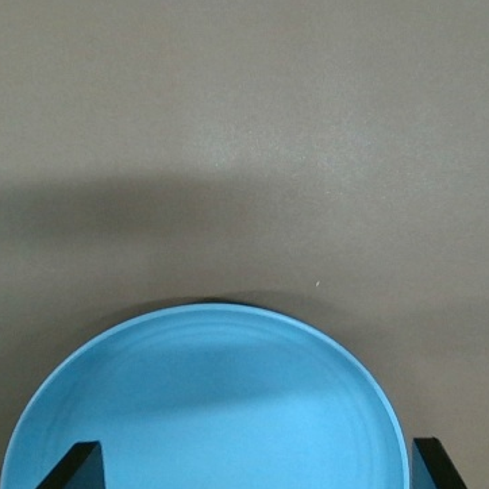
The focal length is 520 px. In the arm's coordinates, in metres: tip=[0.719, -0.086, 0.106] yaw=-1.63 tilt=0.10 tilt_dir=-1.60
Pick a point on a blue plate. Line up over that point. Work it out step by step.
Blue plate: pixel (264, 391)
Spot straight below the gripper: (250, 353)
Offset right in the image ≈ 0.006 m
Offset up in the image ≈ -0.022 m
Image right, in the arm's axes = (cos(yaw), sin(yaw)) = (cos(-1.63), sin(-1.63)) = (-0.059, -0.998)
Image up, in the arm's axes = (-sin(yaw), cos(yaw)) = (0.998, -0.059)
Move = offset right × image right + offset up × image up = 0.006 × (-0.059, -0.998) + (-0.022) × (0.998, -0.059) = (-0.022, -0.005) m
Target = tip + move = (0.719, -0.086) + (-0.022, -0.005) = (0.697, -0.091) m
Distance to move = √((-0.022)² + (-0.005)²) = 0.023 m
Lined up before the move (within 0.02 m)? 0.023 ≥ 0.02, so no
